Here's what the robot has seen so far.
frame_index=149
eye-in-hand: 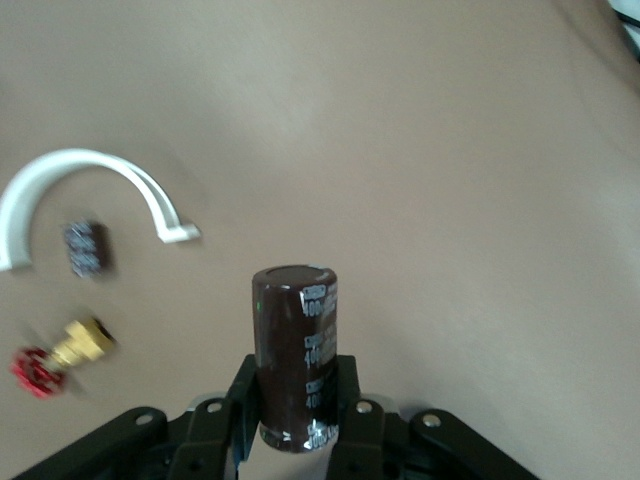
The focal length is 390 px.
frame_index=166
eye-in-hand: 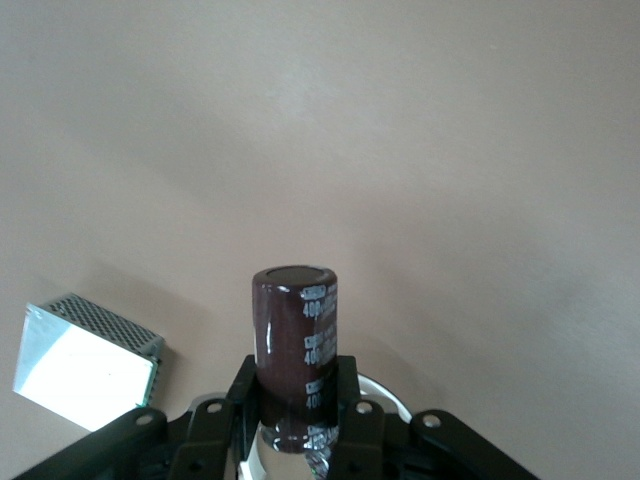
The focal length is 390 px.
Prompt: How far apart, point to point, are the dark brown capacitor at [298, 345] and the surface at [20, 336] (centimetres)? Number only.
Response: 41.4

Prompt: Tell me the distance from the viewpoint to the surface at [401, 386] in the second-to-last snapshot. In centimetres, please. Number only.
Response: 36.8

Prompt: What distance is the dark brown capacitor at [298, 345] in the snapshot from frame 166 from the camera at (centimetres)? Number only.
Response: 13.1

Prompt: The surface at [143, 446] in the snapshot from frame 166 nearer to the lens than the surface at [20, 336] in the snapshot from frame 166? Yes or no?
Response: Yes

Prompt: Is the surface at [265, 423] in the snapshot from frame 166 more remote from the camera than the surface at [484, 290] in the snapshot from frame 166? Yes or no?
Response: No

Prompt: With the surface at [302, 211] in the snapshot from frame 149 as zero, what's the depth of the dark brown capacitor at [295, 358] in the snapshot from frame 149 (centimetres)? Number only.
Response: -22.7

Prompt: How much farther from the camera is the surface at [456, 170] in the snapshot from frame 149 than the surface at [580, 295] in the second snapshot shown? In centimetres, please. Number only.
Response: 5.2

